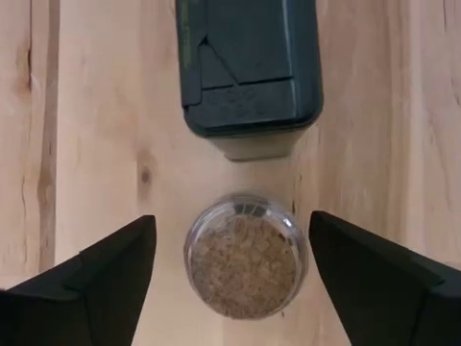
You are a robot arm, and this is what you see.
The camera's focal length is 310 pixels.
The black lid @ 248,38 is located 65 mm from the end effector's fingertips.
